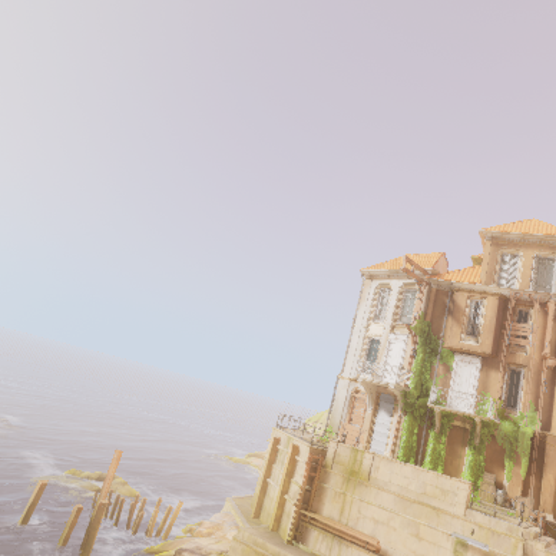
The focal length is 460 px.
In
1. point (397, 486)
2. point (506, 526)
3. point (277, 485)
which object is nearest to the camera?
point (506, 526)

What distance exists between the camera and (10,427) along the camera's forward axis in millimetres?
55042

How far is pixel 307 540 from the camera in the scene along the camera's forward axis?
82.4 feet

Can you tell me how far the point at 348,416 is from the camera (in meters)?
32.2

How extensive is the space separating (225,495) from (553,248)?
133 feet

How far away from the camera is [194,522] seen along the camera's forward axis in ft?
126

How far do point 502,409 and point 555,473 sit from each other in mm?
4228

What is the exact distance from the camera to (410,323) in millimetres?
31316

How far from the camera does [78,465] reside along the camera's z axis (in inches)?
1874

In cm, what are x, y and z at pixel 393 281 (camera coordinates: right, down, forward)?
(876, 29, 3360)

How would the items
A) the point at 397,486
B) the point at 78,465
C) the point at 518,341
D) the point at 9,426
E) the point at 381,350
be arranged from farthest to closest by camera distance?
1. the point at 9,426
2. the point at 78,465
3. the point at 381,350
4. the point at 518,341
5. the point at 397,486

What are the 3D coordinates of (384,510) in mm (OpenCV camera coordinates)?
(5581, 11945, 23364)

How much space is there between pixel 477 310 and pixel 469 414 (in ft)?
22.5

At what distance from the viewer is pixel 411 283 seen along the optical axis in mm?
32275

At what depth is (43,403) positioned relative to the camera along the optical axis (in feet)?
275

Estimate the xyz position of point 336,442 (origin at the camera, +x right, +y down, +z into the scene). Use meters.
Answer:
(3.47, 9.44, 26.37)

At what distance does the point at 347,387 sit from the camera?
32.9 m

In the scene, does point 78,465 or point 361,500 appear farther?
point 78,465

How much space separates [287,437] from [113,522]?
14.2 m

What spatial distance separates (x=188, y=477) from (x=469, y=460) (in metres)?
36.8

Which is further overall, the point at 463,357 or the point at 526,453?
the point at 463,357

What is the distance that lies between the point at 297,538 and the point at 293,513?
125 cm
